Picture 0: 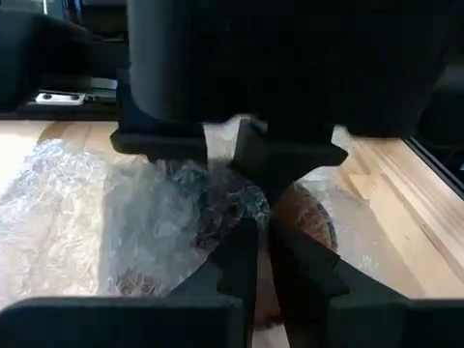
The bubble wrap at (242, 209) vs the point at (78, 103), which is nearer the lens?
the bubble wrap at (242, 209)
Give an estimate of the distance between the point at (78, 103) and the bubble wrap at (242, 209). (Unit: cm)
32.9 centimeters
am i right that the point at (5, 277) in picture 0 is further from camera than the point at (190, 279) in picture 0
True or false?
true
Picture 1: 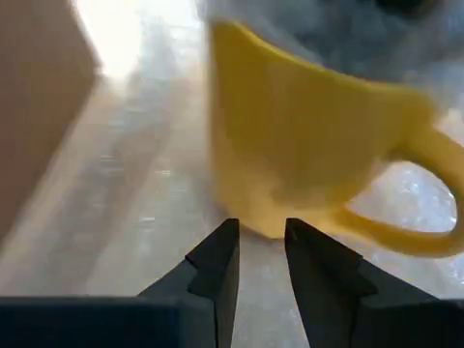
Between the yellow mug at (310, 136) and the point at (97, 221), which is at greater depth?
the point at (97, 221)
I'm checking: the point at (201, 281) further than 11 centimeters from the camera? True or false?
false
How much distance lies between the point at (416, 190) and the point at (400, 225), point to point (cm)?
2.6 centimeters
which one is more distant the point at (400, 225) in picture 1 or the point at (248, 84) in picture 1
the point at (400, 225) in picture 1
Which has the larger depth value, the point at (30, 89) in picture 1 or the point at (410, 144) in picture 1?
the point at (30, 89) in picture 1
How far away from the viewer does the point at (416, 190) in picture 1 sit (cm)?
17.8 centimeters
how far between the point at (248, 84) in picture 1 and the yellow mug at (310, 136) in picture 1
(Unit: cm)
2.4 centimeters
